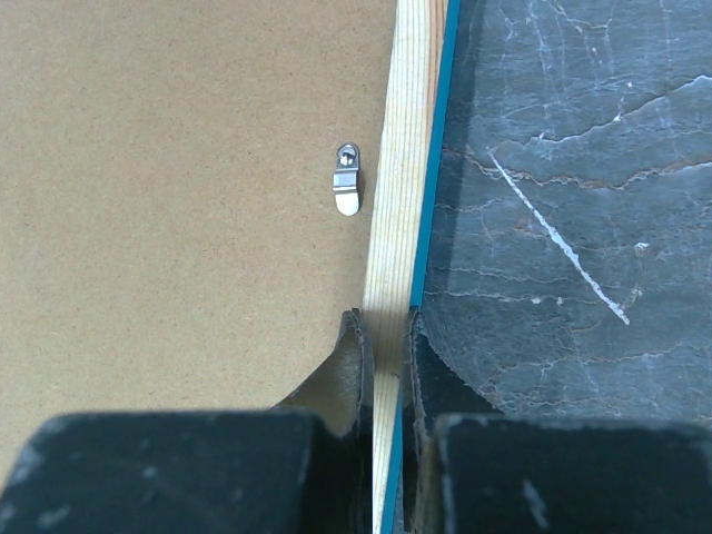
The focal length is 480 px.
depth from camera for the spot at (95, 368)
Roughly is fine.

8 in.

Report the depth value at the spot at (559, 211). Roughly is fine.

6 in.

The spot at (368, 248) is how far from the camera? Roughly is fine.

6 in.

Could you check if the spot at (288, 446) is closer to the camera than 0.7 in? Yes or no?

No.

Tell me how far into the scene the spot at (223, 247) sits, measured from the camera. Roughly is fine.

7 in.

2.9 in: is the spot at (185, 144) farther than that from the camera? Yes or no?

Yes.

